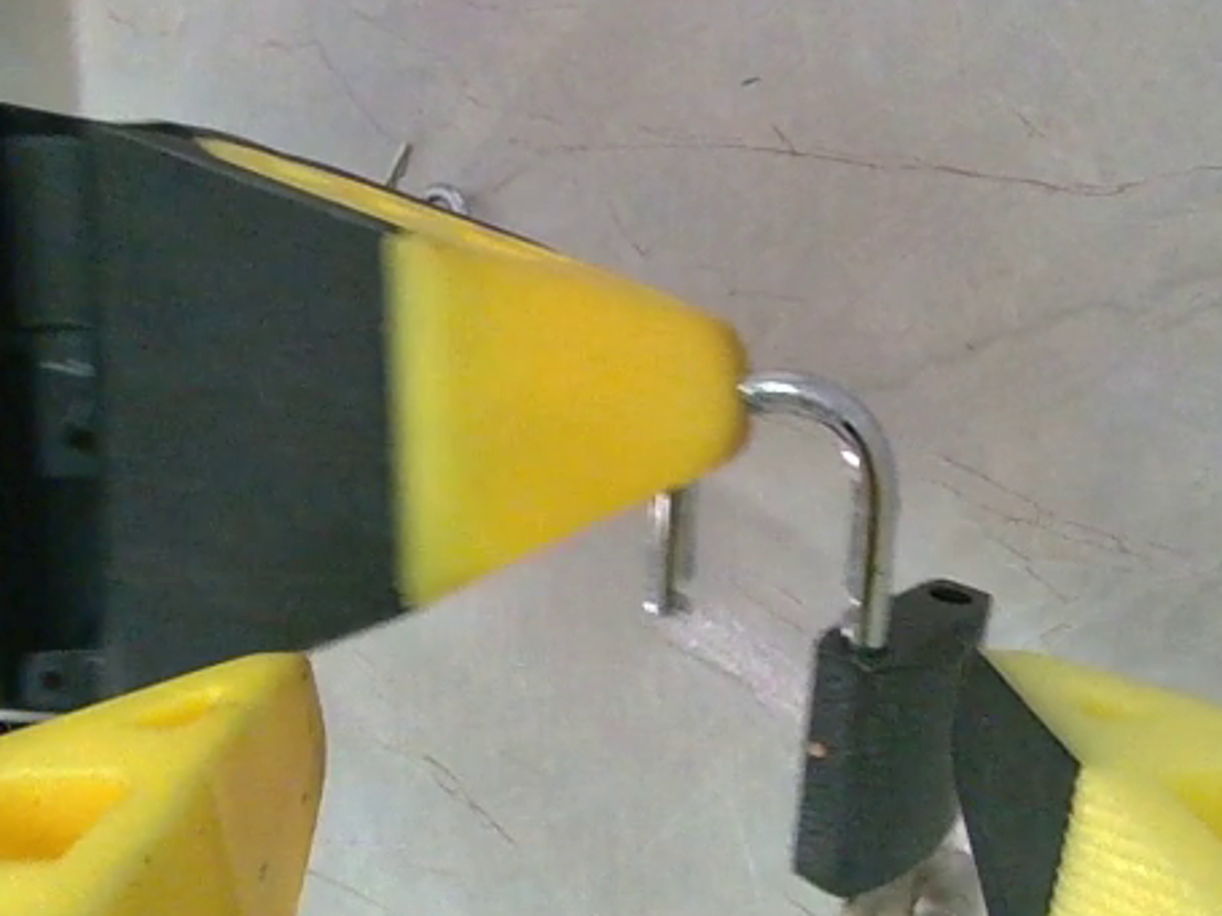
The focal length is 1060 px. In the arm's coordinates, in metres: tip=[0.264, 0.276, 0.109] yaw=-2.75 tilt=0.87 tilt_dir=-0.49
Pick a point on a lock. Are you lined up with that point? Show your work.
Lock: at (876, 766)
Spot straight below the gripper: (826, 657)
Gap right in the image ≈ 0.004 m
Gap up in the image ≈ -0.011 m
Image right, in the arm's axes = (cos(yaw), sin(yaw)) = (cos(-2.75), sin(-2.75)) = (-0.924, -0.382)
Image up, in the arm's axes = (-sin(yaw), cos(yaw)) = (0.382, -0.924)
Move = gap right × image right + gap up × image up = 0.004 × (-0.924, -0.382) + (-0.011) × (0.382, -0.924) = (-0.008, 0.009) m
Target = tip + move = (0.264, 0.276) + (-0.008, 0.009) = (0.256, 0.285) m
Distance to move = √((-0.008)² + 0.009²) = 0.012 m
Lined up (within 0.02 m)? 0.012 < 0.02, so yes
